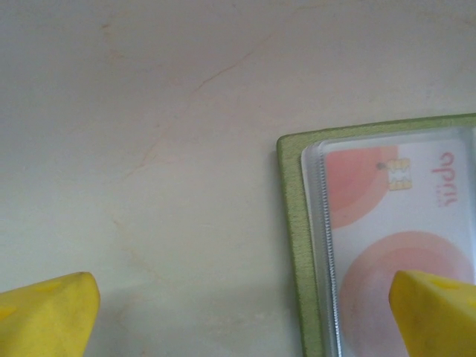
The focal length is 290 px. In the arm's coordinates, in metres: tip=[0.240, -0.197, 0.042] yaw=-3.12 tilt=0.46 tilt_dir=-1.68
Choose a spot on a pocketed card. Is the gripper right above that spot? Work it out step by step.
Pocketed card: pixel (390, 197)
Where the gripper would land: (238, 263)
Gap right in the image ≈ 0.057 m
Gap up in the image ≈ 0.027 m
Image right, in the arm's axes = (cos(yaw), sin(yaw)) = (cos(-3.12), sin(-3.12)) = (-1.000, -0.022)
Image up, in the arm's axes = (-sin(yaw), cos(yaw)) = (0.022, -1.000)
Move = gap right × image right + gap up × image up = 0.057 × (-1.000, -0.022) + 0.027 × (0.022, -1.000) = (-0.056, -0.028) m
Goal = tip + move = (0.240, -0.197) + (-0.056, -0.028) = (0.184, -0.225) m
Length of the move = √((-0.056)² + (-0.028)²) = 0.063 m
Lined up (within 0.02 m)? 0.063 ≥ 0.02, so no
